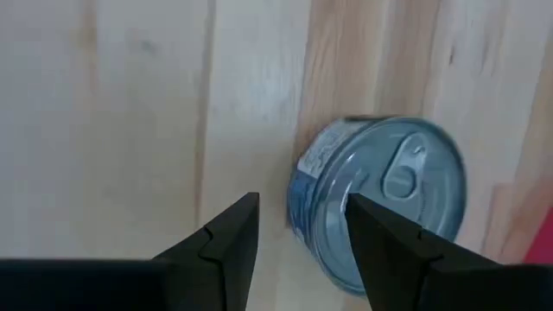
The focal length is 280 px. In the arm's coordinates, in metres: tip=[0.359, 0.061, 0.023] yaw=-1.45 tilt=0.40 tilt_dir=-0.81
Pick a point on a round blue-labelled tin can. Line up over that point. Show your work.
Round blue-labelled tin can: at (389, 159)
Going straight down, the gripper lands at: (275, 184)
Error right in the picture ~ 0.043 m
Error up in the picture ~ 0.015 m
Picture right, in the arm's axes = (cos(yaw), sin(yaw)) = (cos(-1.45), sin(-1.45)) = (0.121, -0.993)
Picture up, in the arm's axes = (-sin(yaw), cos(yaw)) = (0.993, 0.121)
Move = error right * picture right + error up * picture up = 0.043 * (0.121, -0.993) + 0.015 * (0.993, 0.121) = (0.020, -0.041) m
Goal = tip + move = (0.359, 0.061) + (0.020, -0.041) = (0.379, 0.020) m
Length of the move = sqrt(0.020**2 + (-0.041)**2) = 0.046 m
Lined up already (within 0.02 m)? 0.046 >= 0.02, so no
